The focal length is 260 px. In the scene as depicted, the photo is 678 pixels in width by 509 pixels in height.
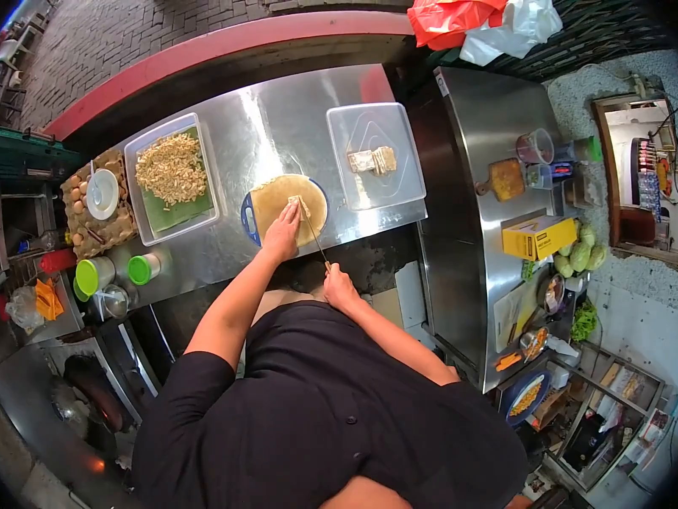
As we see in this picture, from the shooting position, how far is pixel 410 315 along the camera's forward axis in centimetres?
174.5

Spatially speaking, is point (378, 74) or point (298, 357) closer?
point (298, 357)

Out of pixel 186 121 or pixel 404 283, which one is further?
pixel 404 283

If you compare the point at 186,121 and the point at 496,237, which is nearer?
the point at 186,121

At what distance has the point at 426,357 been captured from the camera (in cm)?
47.9

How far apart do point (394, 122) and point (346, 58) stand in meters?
0.485

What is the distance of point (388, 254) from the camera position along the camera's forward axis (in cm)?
166.6

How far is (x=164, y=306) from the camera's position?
127.6cm

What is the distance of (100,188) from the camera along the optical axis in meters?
0.521

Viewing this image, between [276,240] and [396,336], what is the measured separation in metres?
0.369

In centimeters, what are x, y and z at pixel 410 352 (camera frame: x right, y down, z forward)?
(14.3, 19.5, 48.0)

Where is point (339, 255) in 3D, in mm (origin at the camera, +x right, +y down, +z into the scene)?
(5, 3, 1588)

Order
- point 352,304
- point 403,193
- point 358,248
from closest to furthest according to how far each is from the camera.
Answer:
point 352,304 < point 403,193 < point 358,248

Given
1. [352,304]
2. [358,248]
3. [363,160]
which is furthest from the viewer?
[358,248]

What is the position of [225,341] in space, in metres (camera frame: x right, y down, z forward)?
(-0.177, 0.136, 0.364)

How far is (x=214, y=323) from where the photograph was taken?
1.223 feet

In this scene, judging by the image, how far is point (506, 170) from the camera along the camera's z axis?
0.844m

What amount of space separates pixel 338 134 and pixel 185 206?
20.99 inches

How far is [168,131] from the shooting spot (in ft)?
2.117

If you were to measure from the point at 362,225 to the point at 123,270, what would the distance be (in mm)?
905

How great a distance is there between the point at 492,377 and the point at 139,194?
1.682 meters

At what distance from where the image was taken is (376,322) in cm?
55.0

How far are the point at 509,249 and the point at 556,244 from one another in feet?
0.700
